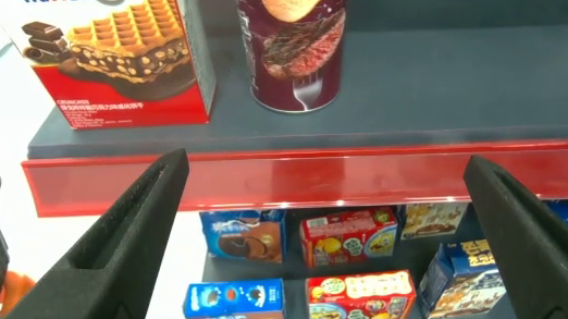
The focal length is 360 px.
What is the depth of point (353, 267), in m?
0.538
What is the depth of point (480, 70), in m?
0.264
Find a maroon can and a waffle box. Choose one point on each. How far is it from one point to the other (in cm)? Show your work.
Maroon can: pixel (293, 45), depth ≈ 19.5 cm
Waffle box: pixel (124, 50), depth ≈ 18.3 cm
Offset in the image plane ≈ 8.7 cm
Depth offset = 19.5 − 18.3 = 1.2 cm
Total distance = √(offset in the image plane² + depth offset²) = √(8.7² + 1.2²) = 8.8 cm
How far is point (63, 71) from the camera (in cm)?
18.9
